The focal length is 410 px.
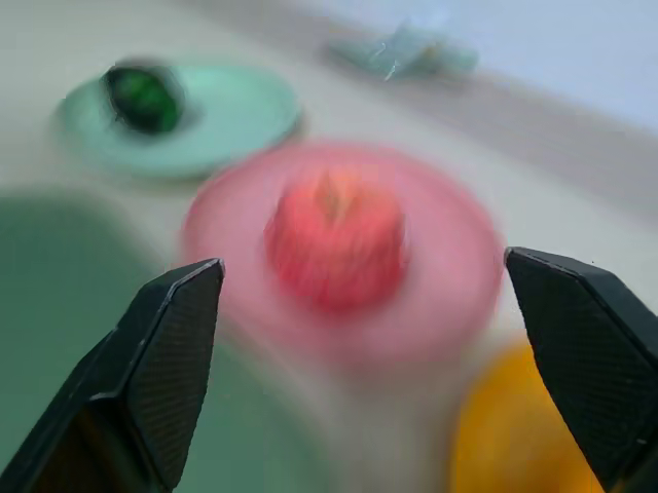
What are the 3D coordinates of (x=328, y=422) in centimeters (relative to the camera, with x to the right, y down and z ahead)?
(0.2, 8.2, 18.6)

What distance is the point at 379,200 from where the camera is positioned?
8.79 inches

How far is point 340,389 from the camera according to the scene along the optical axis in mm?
198

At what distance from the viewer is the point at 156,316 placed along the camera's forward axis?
0.221ft

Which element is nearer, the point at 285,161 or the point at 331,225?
the point at 331,225

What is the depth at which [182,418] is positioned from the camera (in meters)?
0.07

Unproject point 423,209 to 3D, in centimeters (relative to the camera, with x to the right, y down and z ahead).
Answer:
(7.2, -2.7, 29.4)

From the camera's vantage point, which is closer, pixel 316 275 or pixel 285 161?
pixel 316 275

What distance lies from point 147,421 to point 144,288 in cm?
2.5

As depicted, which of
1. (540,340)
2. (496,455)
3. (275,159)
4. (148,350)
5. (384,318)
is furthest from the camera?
(275,159)

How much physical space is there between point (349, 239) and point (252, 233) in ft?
0.27

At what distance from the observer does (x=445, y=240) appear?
10.67 inches

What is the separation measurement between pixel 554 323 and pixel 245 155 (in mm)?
287

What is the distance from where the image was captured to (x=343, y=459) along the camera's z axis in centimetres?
17.5

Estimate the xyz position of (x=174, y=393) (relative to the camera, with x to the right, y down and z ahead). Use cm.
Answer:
(-2.6, 2.5, 6.9)

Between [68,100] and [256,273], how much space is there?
0.891 feet

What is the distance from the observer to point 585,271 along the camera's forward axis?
0.08m

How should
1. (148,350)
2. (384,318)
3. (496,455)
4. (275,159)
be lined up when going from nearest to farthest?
1. (148,350)
2. (496,455)
3. (384,318)
4. (275,159)

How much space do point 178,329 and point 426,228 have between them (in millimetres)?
231

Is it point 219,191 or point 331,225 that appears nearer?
point 331,225

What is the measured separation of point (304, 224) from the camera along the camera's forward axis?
211 millimetres

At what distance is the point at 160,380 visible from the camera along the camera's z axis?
65mm

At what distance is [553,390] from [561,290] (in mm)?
21
